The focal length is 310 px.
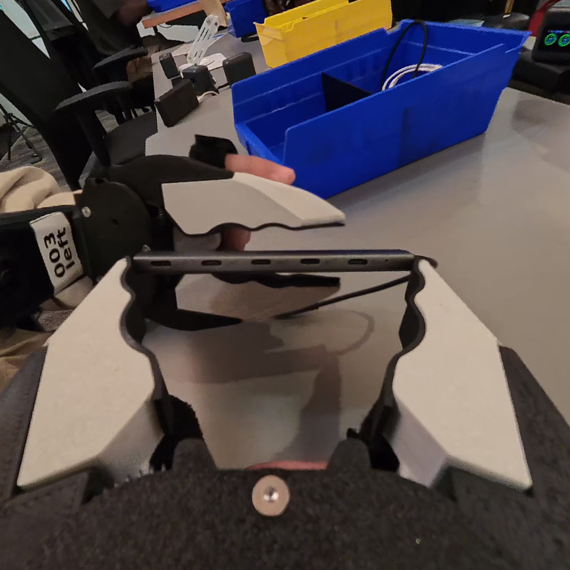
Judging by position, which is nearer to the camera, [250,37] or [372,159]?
[372,159]

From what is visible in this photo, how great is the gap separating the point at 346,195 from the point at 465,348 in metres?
0.325

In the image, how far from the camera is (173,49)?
145.3cm

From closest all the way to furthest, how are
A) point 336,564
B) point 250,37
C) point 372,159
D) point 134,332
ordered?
1. point 336,564
2. point 134,332
3. point 372,159
4. point 250,37

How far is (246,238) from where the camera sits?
0.684ft

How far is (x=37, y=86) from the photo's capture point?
3.326 ft

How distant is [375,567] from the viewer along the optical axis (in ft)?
0.141

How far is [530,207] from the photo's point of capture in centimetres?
30.7

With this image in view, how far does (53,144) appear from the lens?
39.40 inches

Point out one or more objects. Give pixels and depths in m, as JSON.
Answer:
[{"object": "table", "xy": [506, 232], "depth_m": 0.292}]

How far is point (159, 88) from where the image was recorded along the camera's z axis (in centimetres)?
100.7

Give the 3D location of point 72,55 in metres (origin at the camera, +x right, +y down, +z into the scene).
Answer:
(-1.159, -1.256, 1.630)

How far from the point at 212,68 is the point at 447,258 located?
109.1cm

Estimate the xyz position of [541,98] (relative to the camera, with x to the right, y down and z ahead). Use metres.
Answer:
(0.353, -0.259, 0.433)

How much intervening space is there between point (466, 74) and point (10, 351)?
1.727 feet

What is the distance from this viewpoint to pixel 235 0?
134.1cm

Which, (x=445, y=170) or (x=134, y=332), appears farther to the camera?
(x=445, y=170)

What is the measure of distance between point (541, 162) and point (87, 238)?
0.445m
